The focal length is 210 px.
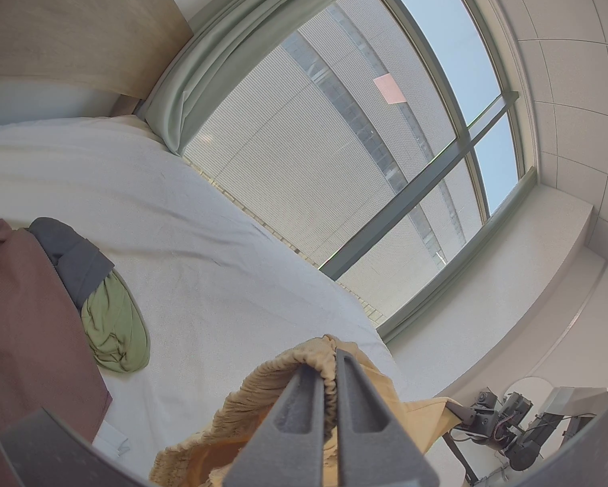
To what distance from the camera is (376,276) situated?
1.717 meters

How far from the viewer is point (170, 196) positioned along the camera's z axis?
625 millimetres

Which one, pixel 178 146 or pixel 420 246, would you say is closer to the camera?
pixel 178 146

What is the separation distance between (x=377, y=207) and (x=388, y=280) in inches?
27.35

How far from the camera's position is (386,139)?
1277mm

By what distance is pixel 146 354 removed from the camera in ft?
0.811

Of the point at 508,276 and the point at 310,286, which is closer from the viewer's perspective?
the point at 310,286

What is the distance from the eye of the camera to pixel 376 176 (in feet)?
4.594

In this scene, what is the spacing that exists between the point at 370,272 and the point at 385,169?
32.96 inches

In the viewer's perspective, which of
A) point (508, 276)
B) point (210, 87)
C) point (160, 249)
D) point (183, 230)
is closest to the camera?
point (160, 249)

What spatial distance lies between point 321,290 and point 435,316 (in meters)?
1.406

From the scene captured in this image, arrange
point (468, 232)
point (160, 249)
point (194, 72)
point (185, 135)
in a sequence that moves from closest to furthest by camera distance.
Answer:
point (160, 249), point (194, 72), point (185, 135), point (468, 232)

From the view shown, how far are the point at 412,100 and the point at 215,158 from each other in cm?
135.7

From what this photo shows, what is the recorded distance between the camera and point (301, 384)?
0.068 metres

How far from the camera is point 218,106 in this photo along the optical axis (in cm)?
95.1

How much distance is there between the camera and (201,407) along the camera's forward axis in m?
0.255

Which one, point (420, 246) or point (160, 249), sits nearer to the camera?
point (160, 249)

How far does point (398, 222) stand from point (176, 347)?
1574 mm

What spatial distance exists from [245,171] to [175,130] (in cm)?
44.6

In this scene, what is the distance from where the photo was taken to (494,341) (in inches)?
48.77

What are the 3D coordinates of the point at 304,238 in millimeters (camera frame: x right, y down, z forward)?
(2, -37, 1501)

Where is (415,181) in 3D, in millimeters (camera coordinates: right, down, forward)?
(866, -491, 1456)

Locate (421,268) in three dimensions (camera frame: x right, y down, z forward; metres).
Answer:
(1.129, 0.244, 1.811)
